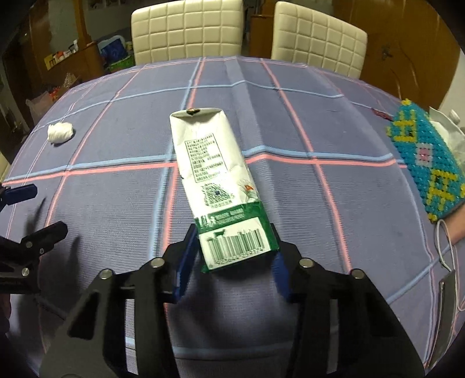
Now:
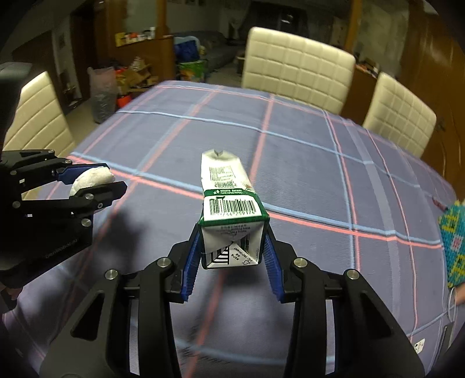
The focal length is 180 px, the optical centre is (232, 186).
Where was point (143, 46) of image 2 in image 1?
[70, 61]
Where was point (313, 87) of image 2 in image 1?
[202, 41]
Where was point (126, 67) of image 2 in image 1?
[59, 87]
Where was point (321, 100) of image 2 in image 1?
[215, 50]
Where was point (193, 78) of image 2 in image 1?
hidden
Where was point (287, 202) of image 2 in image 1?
[100, 154]
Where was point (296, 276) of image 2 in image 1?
on the gripper
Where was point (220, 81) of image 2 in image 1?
hidden
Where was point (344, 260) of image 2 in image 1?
[146, 199]
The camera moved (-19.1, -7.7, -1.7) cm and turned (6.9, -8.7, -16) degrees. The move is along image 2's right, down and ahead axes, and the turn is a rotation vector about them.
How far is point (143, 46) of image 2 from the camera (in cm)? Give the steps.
In image 1: (70, 61)
Lens distortion: too large to triangulate
Estimated depth ≈ 150.3 cm
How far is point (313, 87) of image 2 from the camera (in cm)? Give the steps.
In image 1: (202, 41)
Lens distortion: too large to triangulate
Estimated depth ≈ 53.2 cm
